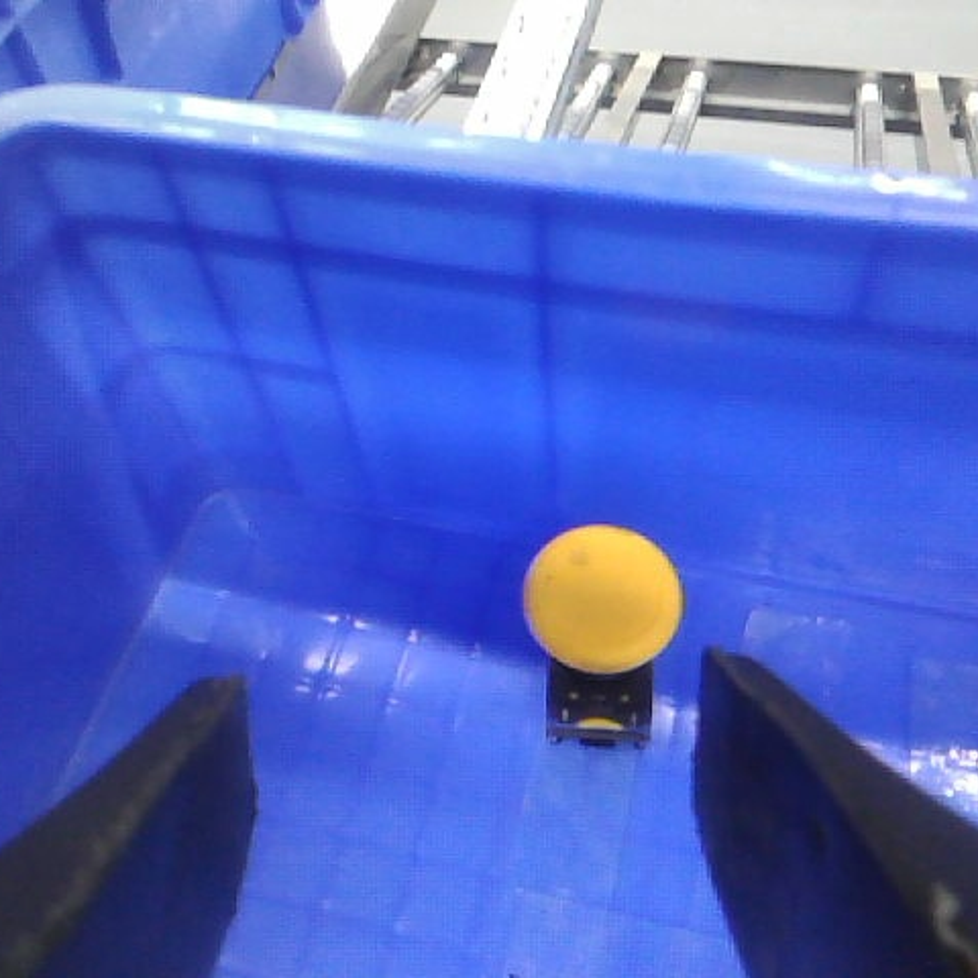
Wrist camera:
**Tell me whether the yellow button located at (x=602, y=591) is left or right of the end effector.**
right

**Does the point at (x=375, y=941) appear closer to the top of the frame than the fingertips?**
no

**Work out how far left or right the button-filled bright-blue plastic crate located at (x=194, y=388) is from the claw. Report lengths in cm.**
8.6 cm to the left

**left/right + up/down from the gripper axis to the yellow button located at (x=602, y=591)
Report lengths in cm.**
3.3 cm to the right; 4.4 cm down

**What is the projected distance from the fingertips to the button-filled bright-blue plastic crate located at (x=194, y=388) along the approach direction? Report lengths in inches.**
8.1 in

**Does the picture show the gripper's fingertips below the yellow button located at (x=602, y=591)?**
yes

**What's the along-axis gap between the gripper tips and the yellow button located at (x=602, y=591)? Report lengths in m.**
0.121 m

